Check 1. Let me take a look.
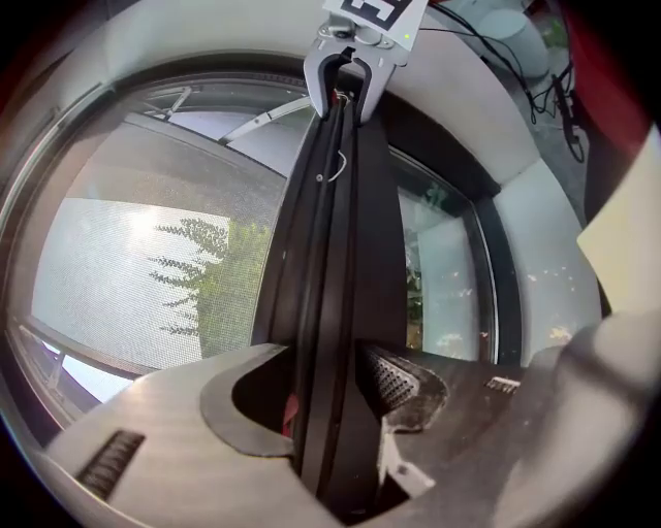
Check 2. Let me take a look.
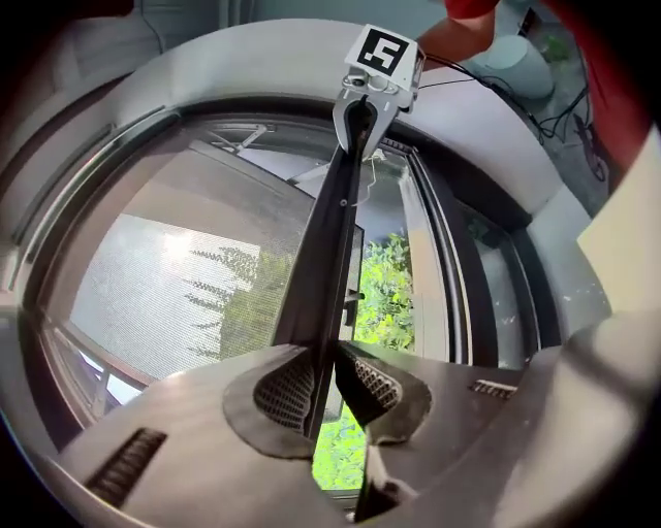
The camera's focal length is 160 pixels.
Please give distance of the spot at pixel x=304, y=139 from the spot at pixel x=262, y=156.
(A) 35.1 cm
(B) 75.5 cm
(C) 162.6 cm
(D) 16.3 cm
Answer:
(D)
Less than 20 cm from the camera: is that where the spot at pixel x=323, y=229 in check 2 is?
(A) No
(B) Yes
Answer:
(B)
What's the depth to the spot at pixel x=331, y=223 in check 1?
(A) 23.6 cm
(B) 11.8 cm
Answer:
(B)
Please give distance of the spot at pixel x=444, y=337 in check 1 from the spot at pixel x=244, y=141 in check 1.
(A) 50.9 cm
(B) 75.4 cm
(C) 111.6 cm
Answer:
(C)
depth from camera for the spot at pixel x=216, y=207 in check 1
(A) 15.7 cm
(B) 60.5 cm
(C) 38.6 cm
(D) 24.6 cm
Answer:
(C)
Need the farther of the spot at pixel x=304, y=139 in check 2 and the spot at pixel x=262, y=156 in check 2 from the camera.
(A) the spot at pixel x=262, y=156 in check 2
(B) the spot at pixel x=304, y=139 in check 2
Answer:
(A)
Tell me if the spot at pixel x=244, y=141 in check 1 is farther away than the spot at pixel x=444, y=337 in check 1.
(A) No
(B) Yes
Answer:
(A)
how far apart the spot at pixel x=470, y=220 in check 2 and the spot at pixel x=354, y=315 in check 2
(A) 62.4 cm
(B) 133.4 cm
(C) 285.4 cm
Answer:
(A)
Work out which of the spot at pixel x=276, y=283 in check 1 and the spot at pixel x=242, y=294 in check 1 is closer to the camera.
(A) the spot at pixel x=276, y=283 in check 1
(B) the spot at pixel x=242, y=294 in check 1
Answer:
(A)
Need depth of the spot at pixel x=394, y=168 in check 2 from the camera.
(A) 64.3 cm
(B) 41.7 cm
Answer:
(B)
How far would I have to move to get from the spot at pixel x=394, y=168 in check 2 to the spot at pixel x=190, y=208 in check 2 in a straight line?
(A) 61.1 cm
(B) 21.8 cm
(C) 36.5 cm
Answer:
(A)
